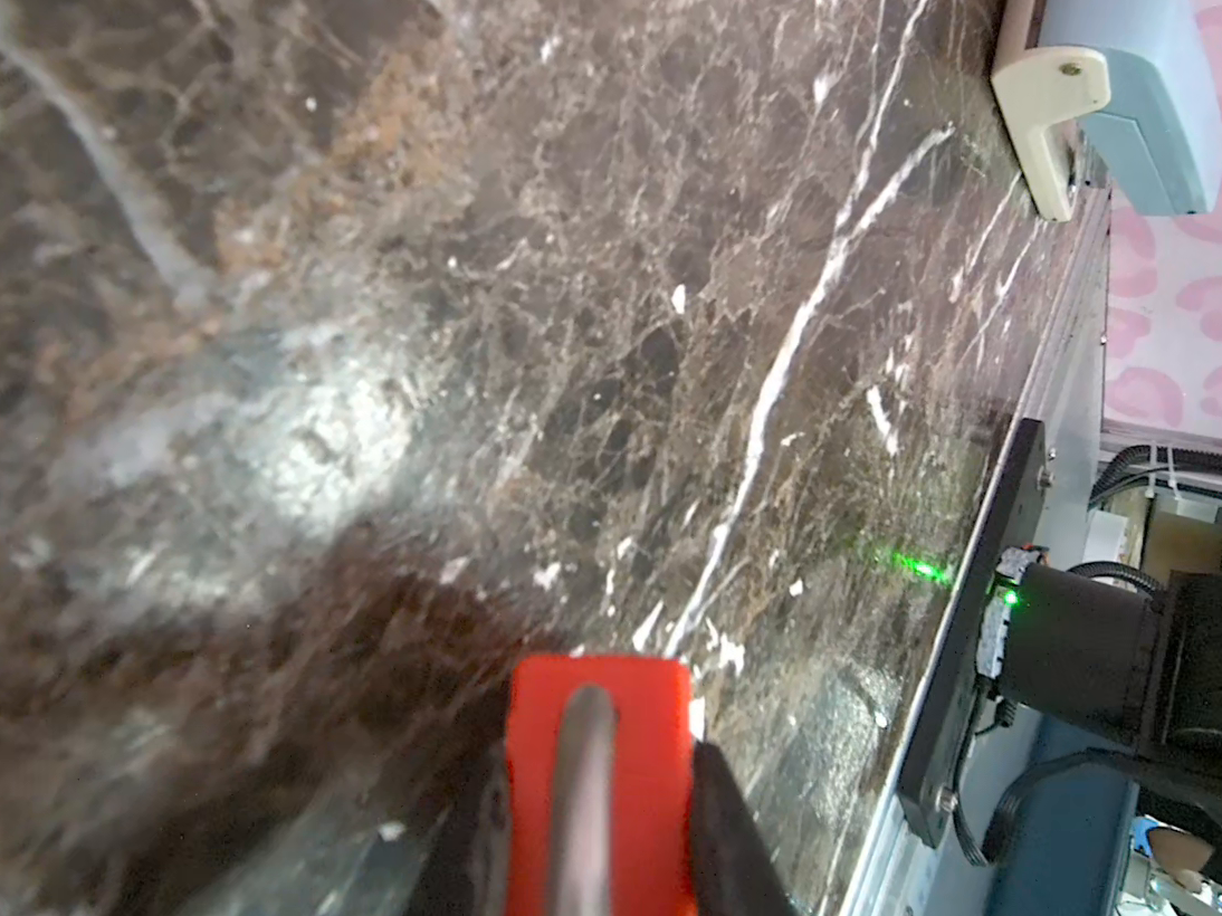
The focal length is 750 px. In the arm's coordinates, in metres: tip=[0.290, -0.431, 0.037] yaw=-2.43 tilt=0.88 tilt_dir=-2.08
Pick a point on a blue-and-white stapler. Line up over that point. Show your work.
Blue-and-white stapler: pixel (1103, 66)
Where the gripper would land: (453, 703)
Gap right in the image: about 0.236 m
Gap up in the image: about 0.107 m
Image right, in the arm's axes = (cos(yaw), sin(yaw)) = (cos(-2.43), sin(-2.43)) = (-0.757, -0.653)
Image up, in the arm's axes = (-sin(yaw), cos(yaw)) = (0.653, -0.757)
Move = gap right * image right + gap up * image up = 0.236 * (-0.757, -0.653) + 0.107 * (0.653, -0.757) = (-0.109, -0.235) m
Target = tip + move = (0.290, -0.431) + (-0.109, -0.235) = (0.181, -0.666) m
Length of the move = sqrt((-0.109)^2 + (-0.235)^2) = 0.259 m
Already lined up (within 0.02 m)? 0.259 >= 0.02, so no
